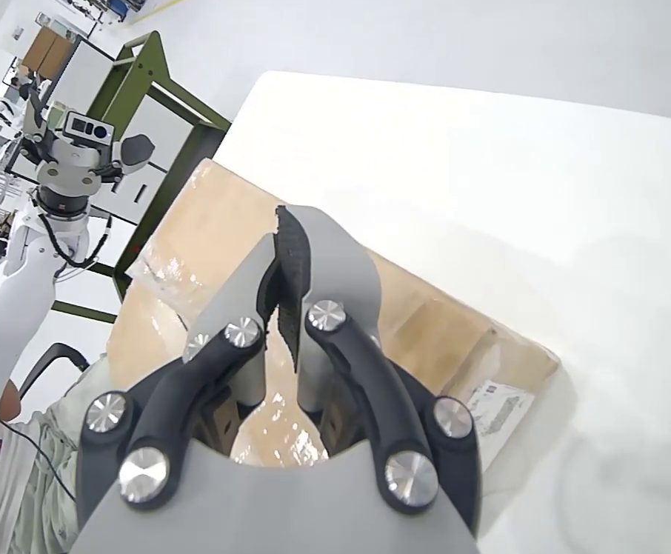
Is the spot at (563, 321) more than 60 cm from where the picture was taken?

no

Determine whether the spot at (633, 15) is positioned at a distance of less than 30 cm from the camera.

no

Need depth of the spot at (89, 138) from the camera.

41.2 cm

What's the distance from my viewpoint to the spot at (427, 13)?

128.5 cm

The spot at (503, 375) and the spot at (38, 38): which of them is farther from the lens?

the spot at (38, 38)

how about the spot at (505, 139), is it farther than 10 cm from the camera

yes

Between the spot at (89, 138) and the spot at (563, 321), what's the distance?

55.6 cm

